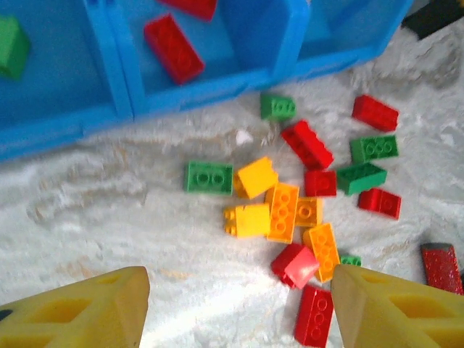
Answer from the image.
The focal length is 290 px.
Input: To bring the green lego near [373, 148] into the middle of the view after focusing on the green brick near [205, 177], should I tell the operator to pan right or left?
Output: right
Input: If the green lego near [373, 148] were pushed directly away from the centre of the photo, which way would it move in the image, left or right?
Output: right
